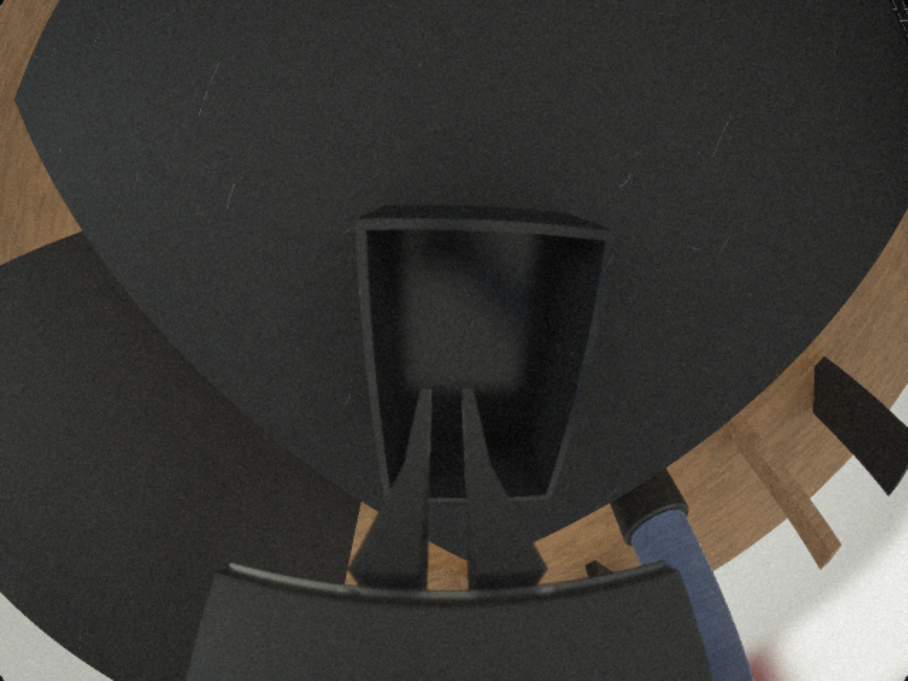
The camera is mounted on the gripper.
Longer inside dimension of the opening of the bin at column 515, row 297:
0.163 m
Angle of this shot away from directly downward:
27°
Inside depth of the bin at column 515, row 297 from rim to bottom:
0.064 m
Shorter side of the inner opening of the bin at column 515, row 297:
0.102 m
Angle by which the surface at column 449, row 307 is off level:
0°
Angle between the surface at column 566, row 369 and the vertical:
0°
